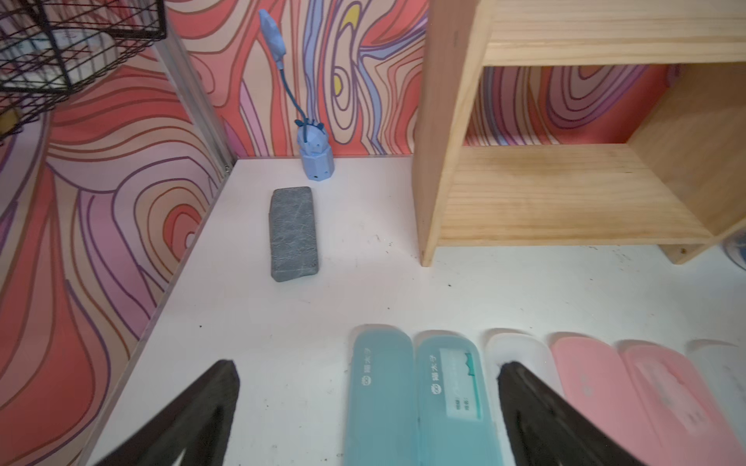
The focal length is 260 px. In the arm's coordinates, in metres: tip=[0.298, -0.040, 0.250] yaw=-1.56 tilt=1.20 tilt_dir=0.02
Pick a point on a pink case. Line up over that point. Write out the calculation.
Pink case: at (680, 424)
Where the gripper would land: (376, 440)
Gap right in the image ≈ 0.319 m
Gap up in the image ≈ 0.013 m
Image right, in the arm's axes = (cos(yaw), sin(yaw)) = (cos(-1.56), sin(-1.56)) = (0.011, -1.000)
Image up, in the arm's axes = (-sin(yaw), cos(yaw)) = (1.000, 0.011)
Move = gap right * image right + gap up * image up = 0.319 * (0.011, -1.000) + 0.013 * (1.000, 0.011) = (0.017, -0.319) m
Goal = tip + move = (0.298, -0.040) + (0.017, -0.319) = (0.315, -0.359) m
Distance to move = sqrt(0.017^2 + (-0.319)^2) = 0.319 m
Already lined up (within 0.02 m)? 0.319 >= 0.02, so no
